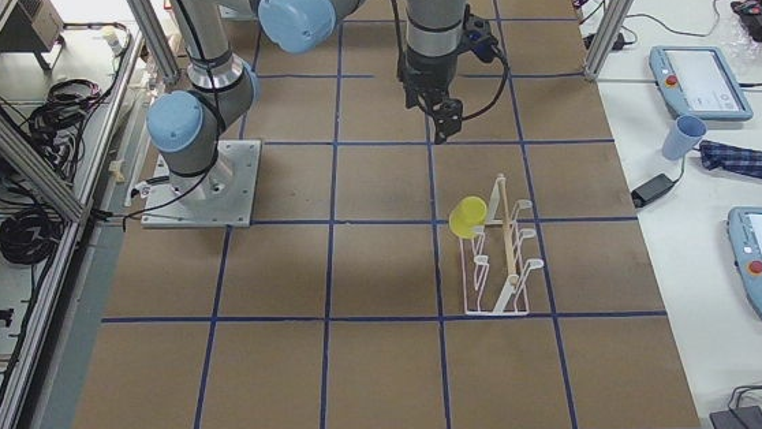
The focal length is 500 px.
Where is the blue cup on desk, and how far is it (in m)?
(684, 133), 1.298 m
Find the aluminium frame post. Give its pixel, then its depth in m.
(609, 33), 1.273 m
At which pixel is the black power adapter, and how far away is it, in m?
(657, 185), 1.296 m
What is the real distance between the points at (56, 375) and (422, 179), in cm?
154.0
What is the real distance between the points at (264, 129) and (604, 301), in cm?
92.3
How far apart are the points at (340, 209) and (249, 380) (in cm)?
43.9
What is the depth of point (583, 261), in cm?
112.2
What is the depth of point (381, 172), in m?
1.25
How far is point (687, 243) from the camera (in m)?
1.23
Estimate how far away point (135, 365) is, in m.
1.02
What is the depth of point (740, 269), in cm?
116.3
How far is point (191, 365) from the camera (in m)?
1.01
